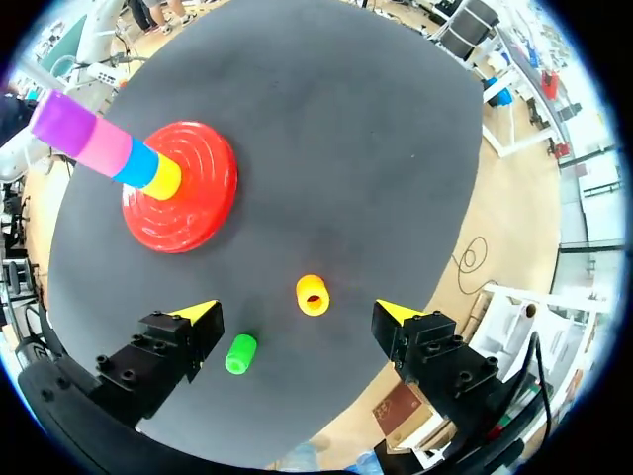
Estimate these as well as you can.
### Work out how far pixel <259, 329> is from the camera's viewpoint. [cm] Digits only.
23.0

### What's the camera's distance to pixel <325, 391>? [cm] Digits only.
22.5

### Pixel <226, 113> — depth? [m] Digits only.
0.239

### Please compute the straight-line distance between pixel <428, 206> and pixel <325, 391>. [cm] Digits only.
28.8

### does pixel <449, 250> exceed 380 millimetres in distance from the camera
No.

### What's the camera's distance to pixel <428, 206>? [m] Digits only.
0.243

